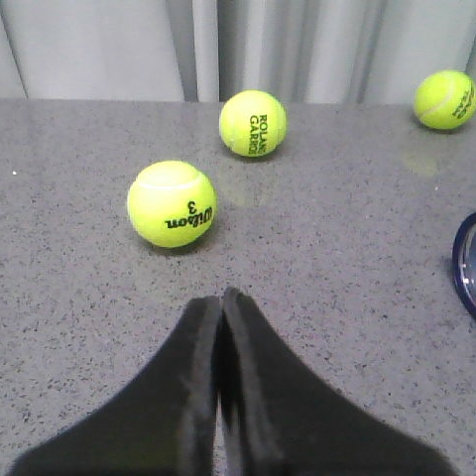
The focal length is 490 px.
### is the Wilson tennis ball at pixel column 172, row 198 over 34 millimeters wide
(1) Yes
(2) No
1

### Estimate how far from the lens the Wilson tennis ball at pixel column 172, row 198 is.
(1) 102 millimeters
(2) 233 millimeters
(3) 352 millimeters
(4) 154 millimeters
3

